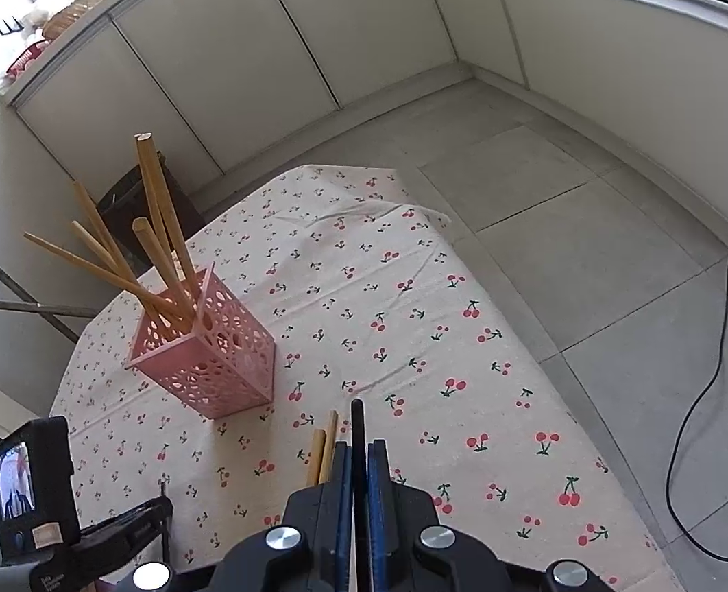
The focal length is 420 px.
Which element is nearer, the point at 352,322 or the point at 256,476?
the point at 256,476

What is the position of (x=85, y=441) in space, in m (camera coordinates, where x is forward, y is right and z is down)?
(0.409, -0.340, 0.164)

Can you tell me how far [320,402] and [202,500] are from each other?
12.8cm

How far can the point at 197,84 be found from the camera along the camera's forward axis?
3.343 feet

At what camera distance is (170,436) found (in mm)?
354

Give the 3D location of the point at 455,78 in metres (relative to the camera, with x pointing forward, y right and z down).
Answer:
(1.206, 0.288, -0.703)

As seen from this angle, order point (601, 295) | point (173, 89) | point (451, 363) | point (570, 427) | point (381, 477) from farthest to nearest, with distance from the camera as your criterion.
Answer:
point (173, 89) → point (601, 295) → point (451, 363) → point (570, 427) → point (381, 477)

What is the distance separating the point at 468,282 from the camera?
0.335 metres

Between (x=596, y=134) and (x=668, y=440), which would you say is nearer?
(x=668, y=440)

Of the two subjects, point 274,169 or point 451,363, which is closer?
point 451,363

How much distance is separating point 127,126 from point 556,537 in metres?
1.317

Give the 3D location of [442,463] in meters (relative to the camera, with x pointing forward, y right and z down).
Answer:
(0.243, 0.049, 0.102)

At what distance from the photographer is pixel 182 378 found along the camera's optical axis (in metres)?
0.297

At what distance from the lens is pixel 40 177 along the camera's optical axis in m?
0.904

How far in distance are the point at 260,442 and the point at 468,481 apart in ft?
0.540

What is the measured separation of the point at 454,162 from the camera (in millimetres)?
929

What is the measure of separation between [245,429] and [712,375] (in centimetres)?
56.5

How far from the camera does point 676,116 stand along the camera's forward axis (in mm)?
460

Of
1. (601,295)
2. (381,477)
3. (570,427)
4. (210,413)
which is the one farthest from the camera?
(601,295)

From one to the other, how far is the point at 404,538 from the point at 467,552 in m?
0.013

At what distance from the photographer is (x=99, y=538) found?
18.5 cm

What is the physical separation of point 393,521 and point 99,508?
0.411 m

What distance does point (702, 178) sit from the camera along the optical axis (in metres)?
0.470
